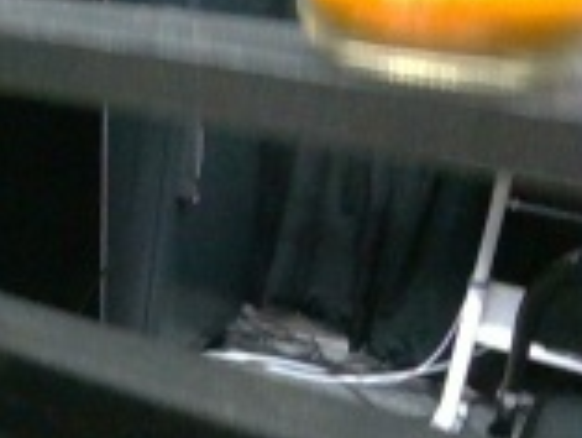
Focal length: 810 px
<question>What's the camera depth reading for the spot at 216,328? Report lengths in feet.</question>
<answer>The camera is 7.5 feet from the spot at 216,328.</answer>
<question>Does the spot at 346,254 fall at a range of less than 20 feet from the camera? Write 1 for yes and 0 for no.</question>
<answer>1</answer>
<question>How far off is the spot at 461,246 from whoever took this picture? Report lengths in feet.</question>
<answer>I'd estimate 7.3 feet.</answer>
